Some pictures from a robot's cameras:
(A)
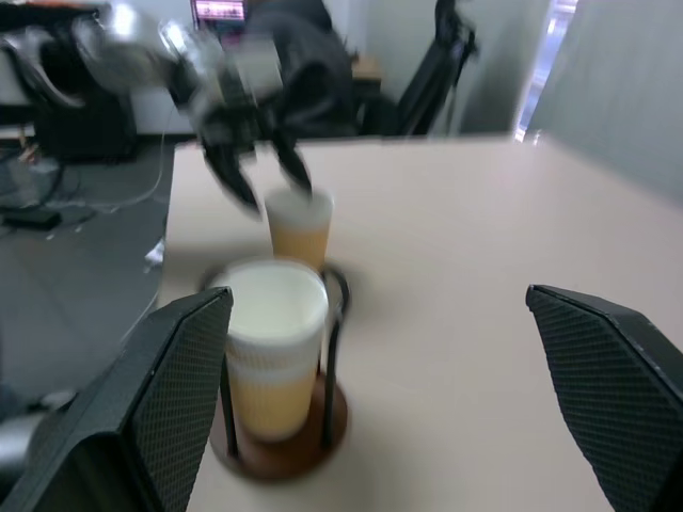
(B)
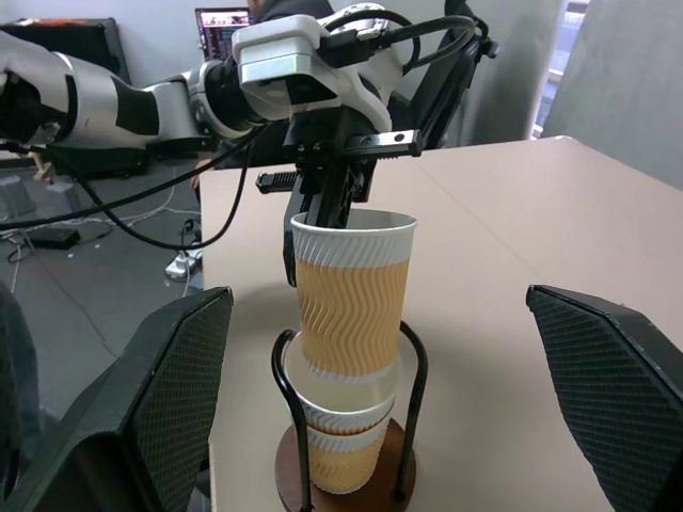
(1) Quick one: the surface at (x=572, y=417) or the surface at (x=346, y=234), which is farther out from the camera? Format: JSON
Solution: {"value": "surface at (x=346, y=234)"}
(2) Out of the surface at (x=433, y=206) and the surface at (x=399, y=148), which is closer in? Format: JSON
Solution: {"value": "surface at (x=399, y=148)"}
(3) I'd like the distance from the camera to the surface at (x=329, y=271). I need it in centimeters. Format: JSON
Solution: {"value_cm": 19.6}
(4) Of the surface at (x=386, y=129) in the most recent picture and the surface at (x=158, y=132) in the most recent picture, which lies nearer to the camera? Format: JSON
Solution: {"value": "surface at (x=386, y=129) in the most recent picture"}
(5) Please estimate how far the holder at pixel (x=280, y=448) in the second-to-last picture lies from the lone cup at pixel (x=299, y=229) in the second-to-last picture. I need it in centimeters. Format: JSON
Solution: {"value_cm": 19.8}
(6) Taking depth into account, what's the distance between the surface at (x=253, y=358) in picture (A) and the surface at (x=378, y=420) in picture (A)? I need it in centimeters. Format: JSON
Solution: {"value_cm": 13.1}
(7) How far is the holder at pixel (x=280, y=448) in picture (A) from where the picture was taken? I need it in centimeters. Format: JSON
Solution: {"value_cm": 28.6}
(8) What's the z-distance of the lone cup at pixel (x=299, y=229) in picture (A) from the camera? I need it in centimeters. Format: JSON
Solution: {"value_cm": 40.8}
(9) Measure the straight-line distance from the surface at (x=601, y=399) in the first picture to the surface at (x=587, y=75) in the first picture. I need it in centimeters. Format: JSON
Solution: {"value_cm": 115.9}
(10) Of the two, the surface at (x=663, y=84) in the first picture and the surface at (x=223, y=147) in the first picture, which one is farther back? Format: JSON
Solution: {"value": "surface at (x=663, y=84) in the first picture"}
